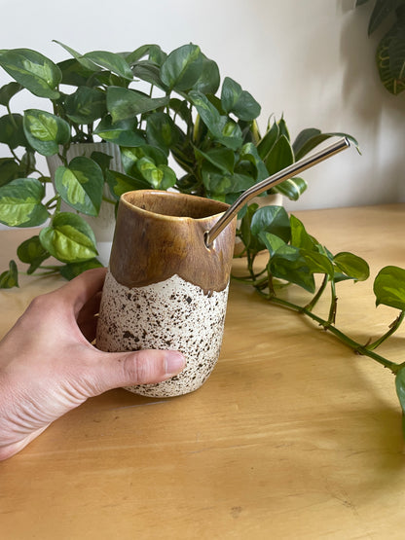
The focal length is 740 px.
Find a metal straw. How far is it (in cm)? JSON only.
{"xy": [271, 184], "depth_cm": 46.2}
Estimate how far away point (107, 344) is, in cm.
53.9
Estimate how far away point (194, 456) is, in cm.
50.2
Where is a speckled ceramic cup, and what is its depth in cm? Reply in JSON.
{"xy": [166, 283], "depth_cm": 50.4}
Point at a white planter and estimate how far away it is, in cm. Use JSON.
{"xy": [106, 208], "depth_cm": 74.9}
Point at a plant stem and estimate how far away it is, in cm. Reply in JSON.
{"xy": [335, 332], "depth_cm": 65.0}
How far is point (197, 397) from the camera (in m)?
0.561
